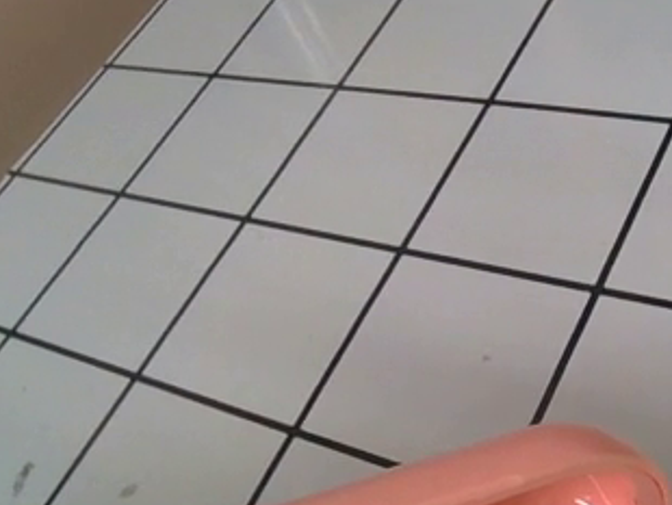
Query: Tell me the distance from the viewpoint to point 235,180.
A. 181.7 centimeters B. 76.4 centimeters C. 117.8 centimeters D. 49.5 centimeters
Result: D
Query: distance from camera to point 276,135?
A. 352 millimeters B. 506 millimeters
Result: B
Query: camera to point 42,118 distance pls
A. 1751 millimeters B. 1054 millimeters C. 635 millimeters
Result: C
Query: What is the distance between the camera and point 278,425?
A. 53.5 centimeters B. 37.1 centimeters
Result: B
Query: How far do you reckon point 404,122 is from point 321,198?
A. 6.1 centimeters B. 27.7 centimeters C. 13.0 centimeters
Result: A
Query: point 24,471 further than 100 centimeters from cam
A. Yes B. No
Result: B
